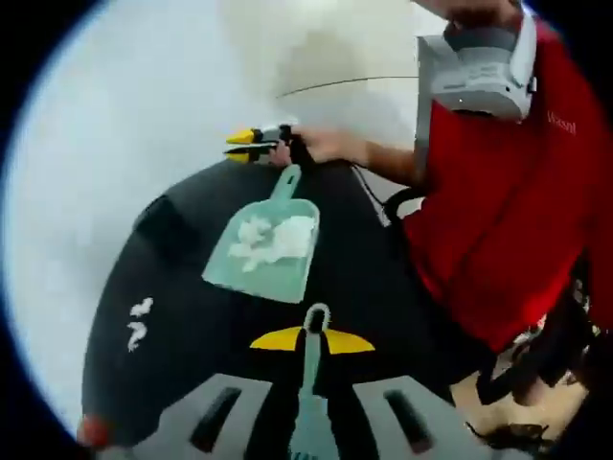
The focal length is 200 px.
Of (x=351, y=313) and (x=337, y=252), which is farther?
(x=337, y=252)

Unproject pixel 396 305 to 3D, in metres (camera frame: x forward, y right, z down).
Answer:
(0.168, 0.076, 0.063)

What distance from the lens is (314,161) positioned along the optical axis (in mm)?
393

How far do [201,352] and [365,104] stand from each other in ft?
2.51

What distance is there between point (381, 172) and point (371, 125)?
0.34 metres

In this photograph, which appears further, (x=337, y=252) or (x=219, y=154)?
(x=219, y=154)

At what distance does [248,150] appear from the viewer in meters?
0.35

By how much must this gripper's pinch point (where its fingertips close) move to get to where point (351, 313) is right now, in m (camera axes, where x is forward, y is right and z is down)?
(0.049, 0.038, 0.020)

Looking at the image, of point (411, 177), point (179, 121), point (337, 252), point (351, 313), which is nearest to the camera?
point (351, 313)

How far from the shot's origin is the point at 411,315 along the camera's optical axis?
0.16 meters

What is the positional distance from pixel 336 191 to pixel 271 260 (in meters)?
0.15

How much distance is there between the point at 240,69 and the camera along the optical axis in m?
0.44

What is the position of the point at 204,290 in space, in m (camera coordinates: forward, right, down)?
(0.234, -0.143, 0.072)

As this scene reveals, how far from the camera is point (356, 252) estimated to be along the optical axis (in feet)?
0.72

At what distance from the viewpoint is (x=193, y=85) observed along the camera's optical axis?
1.419 ft

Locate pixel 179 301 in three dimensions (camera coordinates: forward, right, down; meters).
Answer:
(0.230, -0.188, 0.092)

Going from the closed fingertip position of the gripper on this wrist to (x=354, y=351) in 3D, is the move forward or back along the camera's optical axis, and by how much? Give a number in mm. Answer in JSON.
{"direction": "back", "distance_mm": 43}

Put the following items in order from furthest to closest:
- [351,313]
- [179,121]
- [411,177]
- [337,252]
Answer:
[179,121] → [411,177] → [337,252] → [351,313]

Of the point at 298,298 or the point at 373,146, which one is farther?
the point at 373,146

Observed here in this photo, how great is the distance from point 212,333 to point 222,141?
635 mm

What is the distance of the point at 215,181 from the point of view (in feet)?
1.61

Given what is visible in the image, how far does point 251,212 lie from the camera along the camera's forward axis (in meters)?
0.29

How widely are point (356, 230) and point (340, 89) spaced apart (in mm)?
551

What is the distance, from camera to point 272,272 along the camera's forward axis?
0.747ft

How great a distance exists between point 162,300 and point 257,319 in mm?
184

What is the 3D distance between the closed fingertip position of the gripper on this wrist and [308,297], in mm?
73

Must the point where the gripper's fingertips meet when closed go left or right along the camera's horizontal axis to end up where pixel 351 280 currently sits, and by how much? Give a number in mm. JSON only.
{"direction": "right", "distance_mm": 41}
